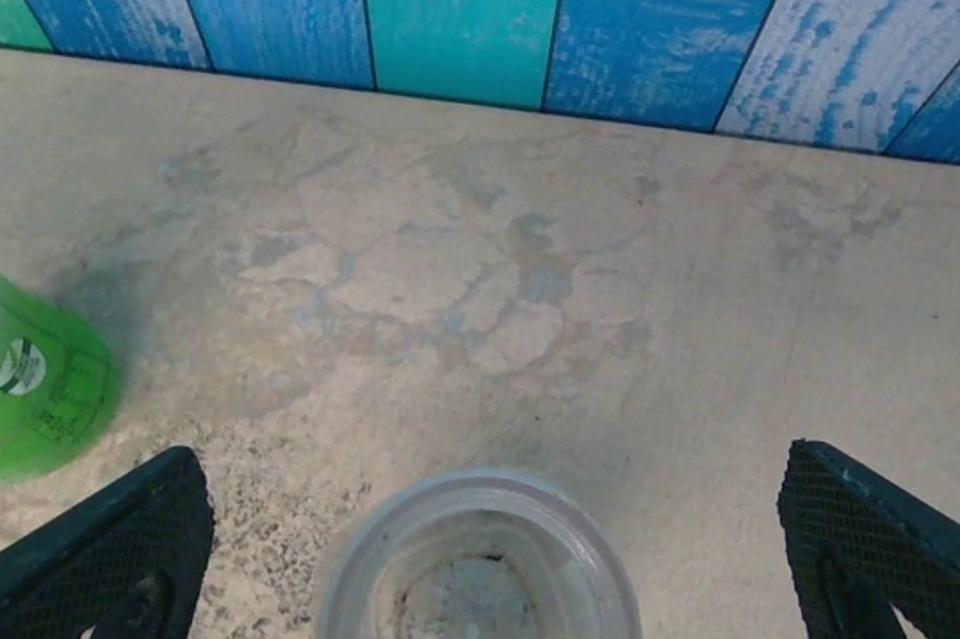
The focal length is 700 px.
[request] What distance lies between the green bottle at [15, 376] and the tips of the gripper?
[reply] About 20.3 centimetres straight-line.
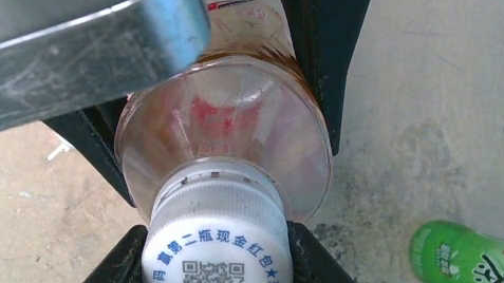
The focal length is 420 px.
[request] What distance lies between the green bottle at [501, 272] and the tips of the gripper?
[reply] About 34.3 centimetres straight-line.
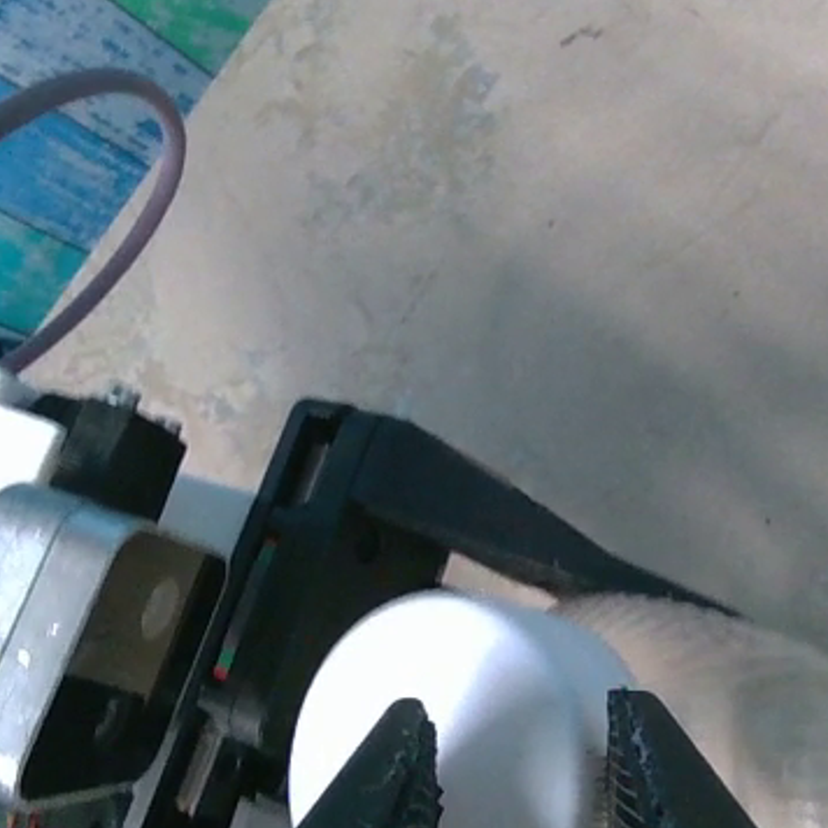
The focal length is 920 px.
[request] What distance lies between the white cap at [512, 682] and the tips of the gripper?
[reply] About 0.6 centimetres straight-line.
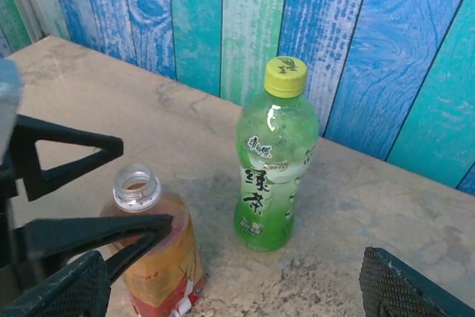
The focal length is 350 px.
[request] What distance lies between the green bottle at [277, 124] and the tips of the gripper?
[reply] About 17.6 centimetres straight-line.
